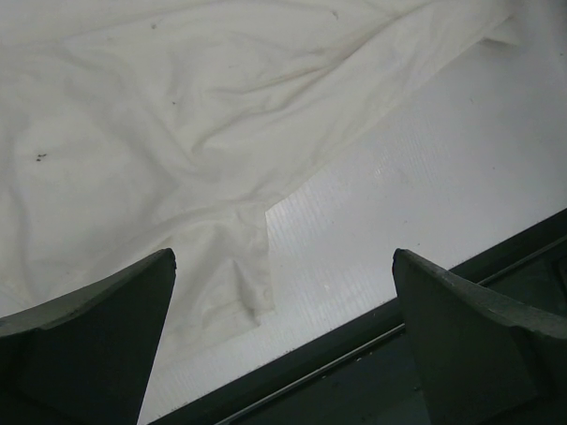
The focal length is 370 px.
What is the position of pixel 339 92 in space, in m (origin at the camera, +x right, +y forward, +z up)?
(0.059, 0.385, 0.126)

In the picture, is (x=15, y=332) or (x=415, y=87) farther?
(x=415, y=87)

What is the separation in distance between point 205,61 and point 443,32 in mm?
275

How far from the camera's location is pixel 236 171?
1.174 feet

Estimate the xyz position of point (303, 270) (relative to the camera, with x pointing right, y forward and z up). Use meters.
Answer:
(0.020, 0.373, -0.058)

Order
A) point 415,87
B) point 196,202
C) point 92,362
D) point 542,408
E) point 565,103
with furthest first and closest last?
point 565,103 → point 415,87 → point 196,202 → point 92,362 → point 542,408

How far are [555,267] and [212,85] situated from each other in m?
0.45

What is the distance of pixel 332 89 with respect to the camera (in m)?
0.38

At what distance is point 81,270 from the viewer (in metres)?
0.33

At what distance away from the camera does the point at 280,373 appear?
0.36 metres

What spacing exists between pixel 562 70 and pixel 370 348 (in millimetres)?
429

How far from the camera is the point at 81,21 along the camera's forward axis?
1.090 feet

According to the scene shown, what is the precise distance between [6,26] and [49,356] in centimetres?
36.7

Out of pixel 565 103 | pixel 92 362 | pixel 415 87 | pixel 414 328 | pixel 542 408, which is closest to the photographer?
pixel 542 408

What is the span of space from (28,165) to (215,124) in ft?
0.54

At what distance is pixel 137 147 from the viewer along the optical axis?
0.34 m

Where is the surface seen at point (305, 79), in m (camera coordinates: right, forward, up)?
(0.022, 0.377, 0.137)

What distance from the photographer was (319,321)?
0.37 meters

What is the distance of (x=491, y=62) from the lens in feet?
1.43

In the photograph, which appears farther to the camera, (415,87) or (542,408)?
(415,87)

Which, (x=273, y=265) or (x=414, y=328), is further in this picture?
(x=273, y=265)

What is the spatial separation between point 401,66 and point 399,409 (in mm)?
373

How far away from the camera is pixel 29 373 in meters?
0.07
